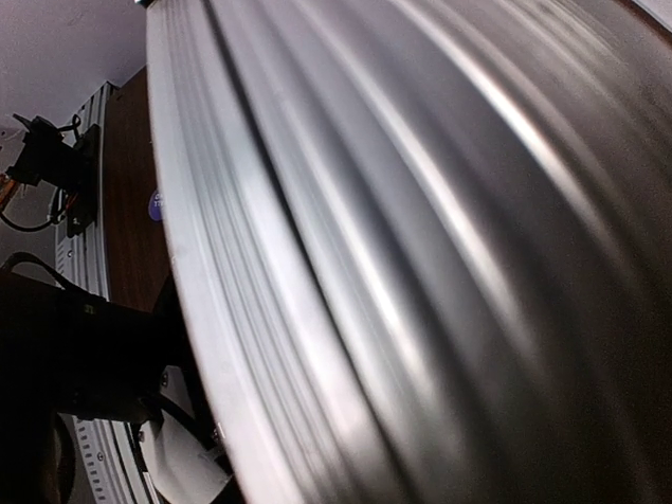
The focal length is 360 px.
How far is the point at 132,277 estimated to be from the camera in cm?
35.4

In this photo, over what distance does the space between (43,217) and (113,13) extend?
0.365 m

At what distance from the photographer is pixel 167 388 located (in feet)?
0.450

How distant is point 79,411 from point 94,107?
24.76 inches

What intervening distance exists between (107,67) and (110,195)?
1.024 feet

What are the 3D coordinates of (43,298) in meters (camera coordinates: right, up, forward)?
(-0.118, -0.019, 0.111)

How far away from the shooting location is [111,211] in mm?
402

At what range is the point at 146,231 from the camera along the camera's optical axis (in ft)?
1.198

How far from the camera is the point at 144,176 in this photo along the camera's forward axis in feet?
1.294

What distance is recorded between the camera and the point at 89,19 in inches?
16.32

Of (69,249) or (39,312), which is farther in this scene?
(69,249)

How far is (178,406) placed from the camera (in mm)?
135

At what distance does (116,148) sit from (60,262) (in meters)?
0.188

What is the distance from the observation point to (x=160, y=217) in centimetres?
35.7

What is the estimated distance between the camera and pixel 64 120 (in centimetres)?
55.7

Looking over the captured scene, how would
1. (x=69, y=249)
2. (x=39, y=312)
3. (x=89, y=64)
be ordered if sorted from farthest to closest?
(x=89, y=64), (x=69, y=249), (x=39, y=312)

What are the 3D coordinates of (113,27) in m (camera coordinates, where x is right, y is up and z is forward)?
(-0.385, 0.386, 0.451)

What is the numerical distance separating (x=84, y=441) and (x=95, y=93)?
60.0 centimetres

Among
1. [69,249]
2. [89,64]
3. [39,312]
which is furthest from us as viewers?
[89,64]

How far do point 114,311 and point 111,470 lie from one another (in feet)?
1.028

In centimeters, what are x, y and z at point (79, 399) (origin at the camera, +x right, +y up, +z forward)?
(-10.3, -5.9, 11.1)
